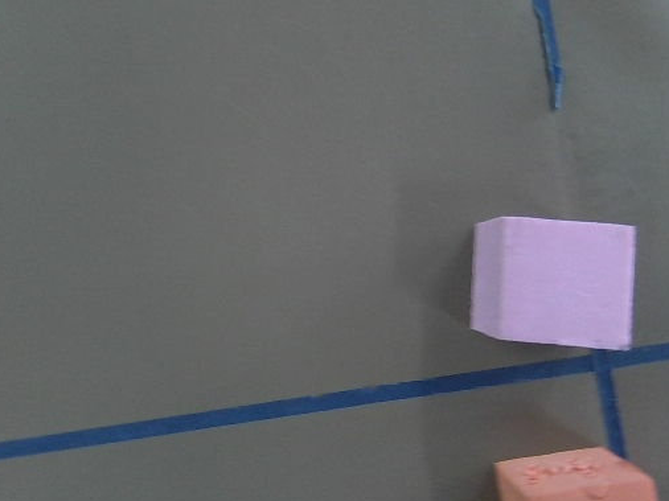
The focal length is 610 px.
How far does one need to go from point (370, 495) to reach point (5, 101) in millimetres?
314

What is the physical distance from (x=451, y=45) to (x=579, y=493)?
25.0cm

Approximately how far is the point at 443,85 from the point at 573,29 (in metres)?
0.082

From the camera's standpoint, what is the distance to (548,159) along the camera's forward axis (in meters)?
0.360

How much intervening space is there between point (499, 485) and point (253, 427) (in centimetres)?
14.6

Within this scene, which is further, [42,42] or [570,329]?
[42,42]

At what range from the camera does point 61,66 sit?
0.360m

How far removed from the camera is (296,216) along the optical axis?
1.176 ft

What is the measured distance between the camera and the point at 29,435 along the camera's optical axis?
35.3 cm

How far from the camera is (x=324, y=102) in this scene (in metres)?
0.360

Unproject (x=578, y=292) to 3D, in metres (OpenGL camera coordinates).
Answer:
(0.118, -0.021, -0.299)

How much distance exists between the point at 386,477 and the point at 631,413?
14.6cm

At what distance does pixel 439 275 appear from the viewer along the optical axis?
358mm

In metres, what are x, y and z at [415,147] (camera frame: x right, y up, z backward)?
(0.047, 0.060, -0.360)

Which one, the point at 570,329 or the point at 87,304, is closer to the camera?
the point at 570,329

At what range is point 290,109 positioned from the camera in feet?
1.181

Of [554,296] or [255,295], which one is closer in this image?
[554,296]

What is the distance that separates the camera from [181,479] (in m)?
0.353

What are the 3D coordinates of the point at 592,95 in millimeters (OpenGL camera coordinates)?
(150, 90, -361)

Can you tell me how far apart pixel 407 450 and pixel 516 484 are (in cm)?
6.4

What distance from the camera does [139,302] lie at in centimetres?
35.6
